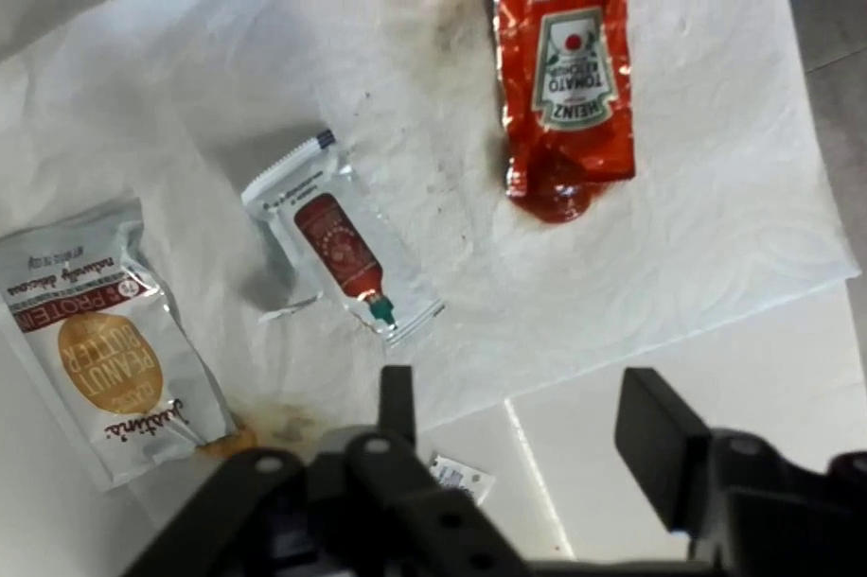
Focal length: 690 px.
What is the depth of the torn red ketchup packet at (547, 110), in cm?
21.1
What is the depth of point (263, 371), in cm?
26.2
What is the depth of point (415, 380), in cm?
26.1
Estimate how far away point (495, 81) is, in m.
0.22
